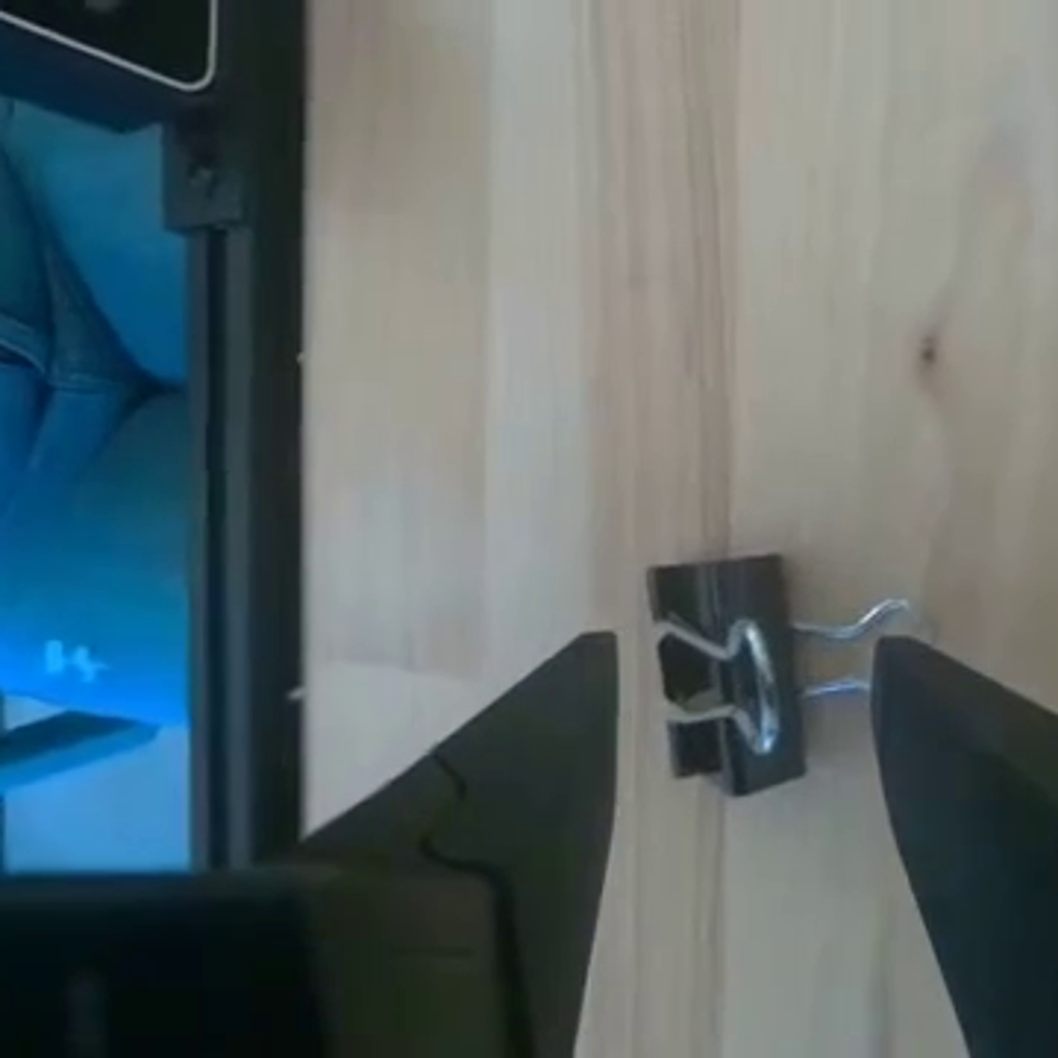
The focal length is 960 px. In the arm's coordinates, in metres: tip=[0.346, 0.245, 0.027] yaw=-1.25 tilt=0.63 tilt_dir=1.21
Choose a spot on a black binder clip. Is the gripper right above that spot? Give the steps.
Black binder clip: pixel (727, 633)
Where the gripper would land: (861, 659)
Gap right in the image: about -0.015 m
Gap up in the image: about 0.004 m
Image right, in the arm's axes = (cos(yaw), sin(yaw)) = (cos(-1.25), sin(-1.25)) = (0.315, -0.949)
Image up, in the arm's axes = (-sin(yaw), cos(yaw)) = (0.949, 0.315)
Move = gap right * image right + gap up * image up = -0.015 * (0.315, -0.949) + 0.004 * (0.949, 0.315) = (-0.001, 0.015) m
Goal = tip + move = (0.346, 0.245) + (-0.001, 0.015) = (0.345, 0.260) m
Distance to move = sqrt((-0.001)^2 + 0.015^2) = 0.015 m
Lined up (within 0.02 m)? 0.015 < 0.02, so yes
